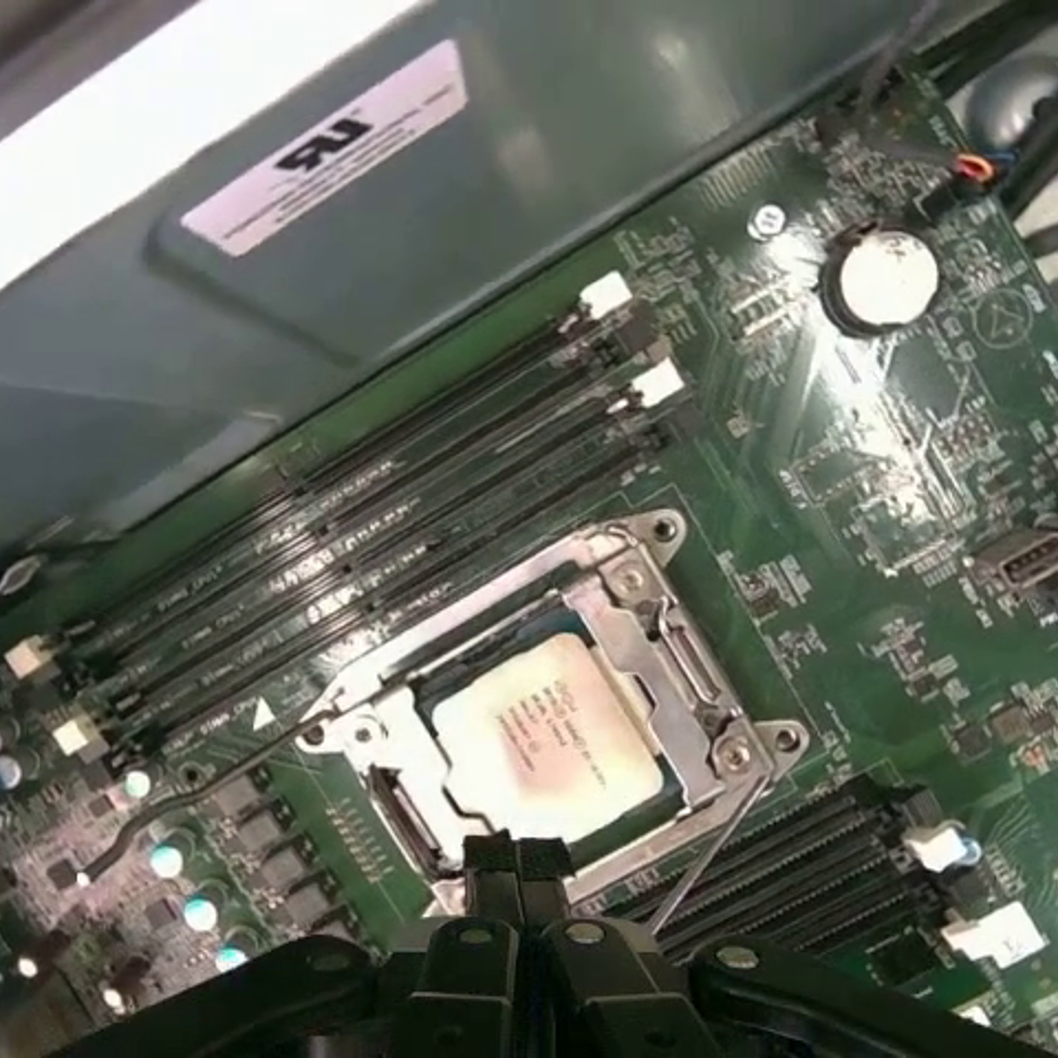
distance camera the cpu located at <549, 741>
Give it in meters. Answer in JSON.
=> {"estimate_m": 0.197}
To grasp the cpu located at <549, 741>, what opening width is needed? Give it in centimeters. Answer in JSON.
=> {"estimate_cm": 4.5}
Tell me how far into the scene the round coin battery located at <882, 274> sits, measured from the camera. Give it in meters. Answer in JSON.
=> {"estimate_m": 0.184}
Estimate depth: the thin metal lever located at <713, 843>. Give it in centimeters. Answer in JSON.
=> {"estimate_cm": 20.5}
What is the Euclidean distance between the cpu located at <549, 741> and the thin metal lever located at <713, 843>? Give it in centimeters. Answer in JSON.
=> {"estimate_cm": 4.8}
